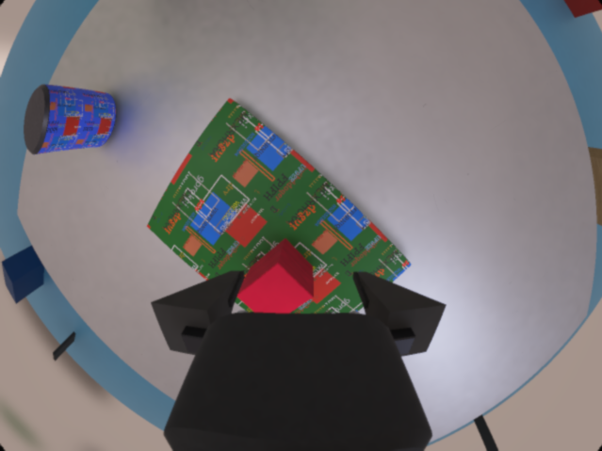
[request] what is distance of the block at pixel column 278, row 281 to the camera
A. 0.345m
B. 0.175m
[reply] B.
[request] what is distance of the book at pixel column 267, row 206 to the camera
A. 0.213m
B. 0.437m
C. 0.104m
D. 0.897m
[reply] A.
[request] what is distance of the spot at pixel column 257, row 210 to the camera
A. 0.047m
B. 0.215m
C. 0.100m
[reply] B.
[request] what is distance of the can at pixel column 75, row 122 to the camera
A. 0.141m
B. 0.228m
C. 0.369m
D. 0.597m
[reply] A.
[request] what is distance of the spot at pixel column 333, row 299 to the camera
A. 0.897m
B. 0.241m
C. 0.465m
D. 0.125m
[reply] B.
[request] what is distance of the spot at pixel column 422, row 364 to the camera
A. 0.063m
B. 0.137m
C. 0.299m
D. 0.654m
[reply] C.
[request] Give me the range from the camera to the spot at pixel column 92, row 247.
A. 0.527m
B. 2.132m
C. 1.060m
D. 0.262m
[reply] D.
